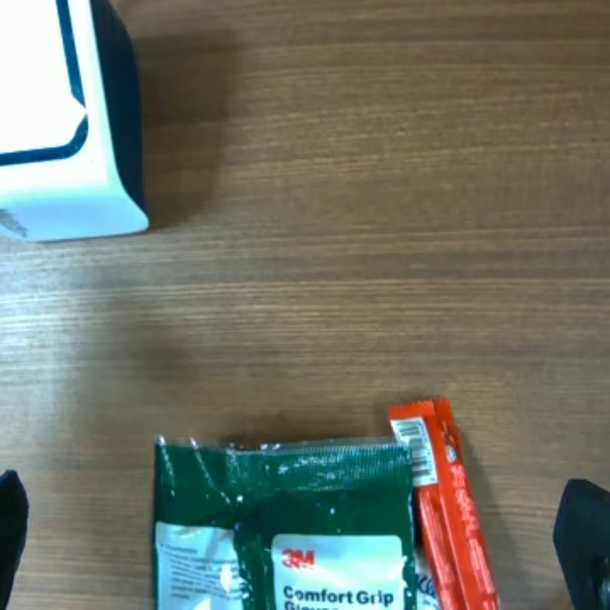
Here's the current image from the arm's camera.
Query: What's the remaining forward stroke to the pack at x=283, y=517?
Options: 3 in | 5 in
Result: 5 in
Query: so is the thin red crinkled plastic packet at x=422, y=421 left of the tool tip or what
Options: No | Yes
Result: No
Query: Gripper vs the pack at x=283, y=517 in the camera picture: move up or move down to point straight at it?
Options: up | down
Result: down
Query: Quick one: depth of the thin red crinkled plastic packet?
Options: 11 in | 5 in
Result: 11 in
